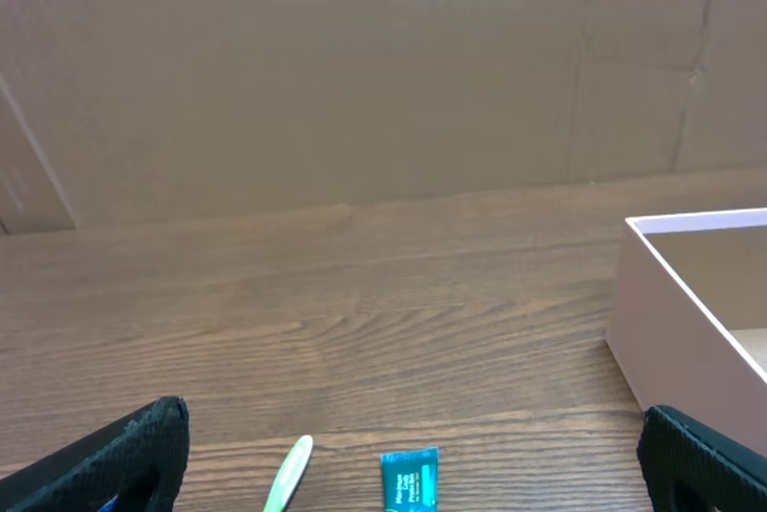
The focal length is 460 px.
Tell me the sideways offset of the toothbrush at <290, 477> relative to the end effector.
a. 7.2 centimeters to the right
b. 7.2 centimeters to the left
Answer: b.
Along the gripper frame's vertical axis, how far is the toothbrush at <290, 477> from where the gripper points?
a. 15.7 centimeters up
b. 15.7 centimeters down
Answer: b.
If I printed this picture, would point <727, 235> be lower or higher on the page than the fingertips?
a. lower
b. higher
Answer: b.
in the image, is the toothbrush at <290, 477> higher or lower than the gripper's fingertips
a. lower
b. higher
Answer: a.
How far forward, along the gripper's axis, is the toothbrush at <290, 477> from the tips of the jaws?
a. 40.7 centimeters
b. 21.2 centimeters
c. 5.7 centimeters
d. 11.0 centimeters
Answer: d.
